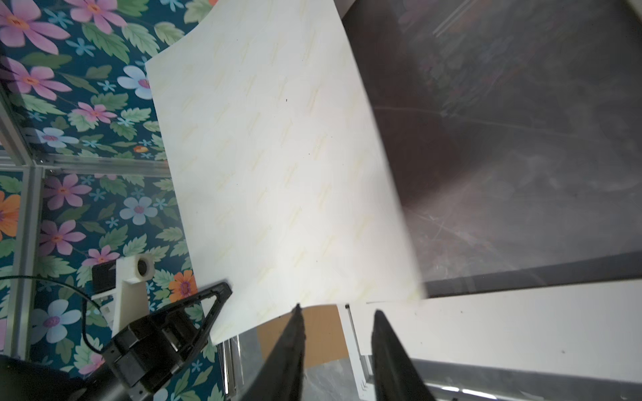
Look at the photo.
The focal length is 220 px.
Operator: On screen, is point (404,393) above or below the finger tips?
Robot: below
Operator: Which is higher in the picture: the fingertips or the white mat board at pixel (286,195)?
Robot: the white mat board at pixel (286,195)
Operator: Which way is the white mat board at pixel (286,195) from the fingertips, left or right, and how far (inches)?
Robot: left: 1.8 inches
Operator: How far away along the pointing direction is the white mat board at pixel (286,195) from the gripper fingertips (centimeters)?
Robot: 13.9 centimeters
